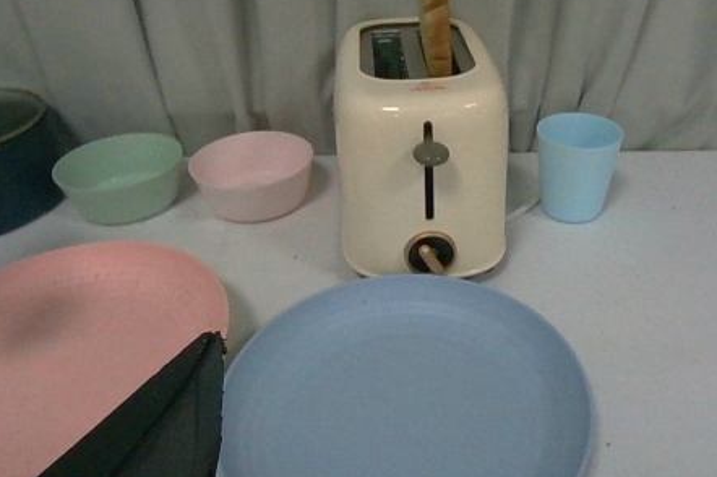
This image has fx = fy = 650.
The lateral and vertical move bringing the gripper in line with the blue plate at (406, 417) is 0.011 m to the left and 0.255 m down.
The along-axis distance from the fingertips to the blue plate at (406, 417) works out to 0.203 m.
